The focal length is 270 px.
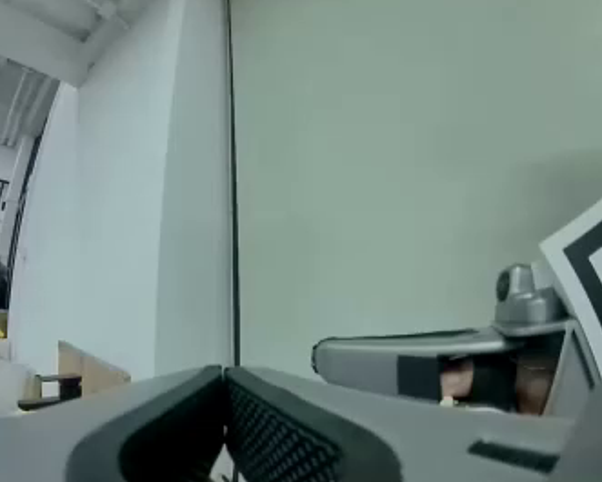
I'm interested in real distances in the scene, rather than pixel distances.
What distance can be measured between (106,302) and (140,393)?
71.7 centimetres

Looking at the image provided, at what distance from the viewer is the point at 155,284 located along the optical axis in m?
0.502

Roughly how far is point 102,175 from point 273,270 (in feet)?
2.387

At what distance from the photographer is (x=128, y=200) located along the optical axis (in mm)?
651

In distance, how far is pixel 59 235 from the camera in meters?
0.968

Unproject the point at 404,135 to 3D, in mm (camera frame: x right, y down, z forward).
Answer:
(235, -227, 592)

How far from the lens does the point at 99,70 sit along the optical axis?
1.234 m

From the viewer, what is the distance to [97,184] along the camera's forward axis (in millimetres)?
817

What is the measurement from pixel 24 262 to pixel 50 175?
739 mm

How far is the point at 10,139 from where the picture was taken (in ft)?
12.318

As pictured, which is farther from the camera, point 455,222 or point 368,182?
point 368,182

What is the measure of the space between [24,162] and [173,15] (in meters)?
6.642

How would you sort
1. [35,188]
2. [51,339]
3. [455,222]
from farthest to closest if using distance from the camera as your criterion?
[35,188] → [51,339] → [455,222]

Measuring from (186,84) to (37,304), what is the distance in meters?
1.407

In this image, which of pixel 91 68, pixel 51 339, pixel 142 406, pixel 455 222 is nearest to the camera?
pixel 142 406

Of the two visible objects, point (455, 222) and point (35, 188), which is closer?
point (455, 222)

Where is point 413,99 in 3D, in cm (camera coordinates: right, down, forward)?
(27.0, -31.7, 59.5)

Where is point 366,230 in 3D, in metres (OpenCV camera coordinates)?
(0.139, -0.023, 0.593)

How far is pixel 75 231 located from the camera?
33.31 inches

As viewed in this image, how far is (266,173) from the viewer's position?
733mm

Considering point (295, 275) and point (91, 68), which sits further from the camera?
point (91, 68)

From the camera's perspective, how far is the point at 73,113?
131.0 centimetres

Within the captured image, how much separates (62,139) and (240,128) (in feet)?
5.042
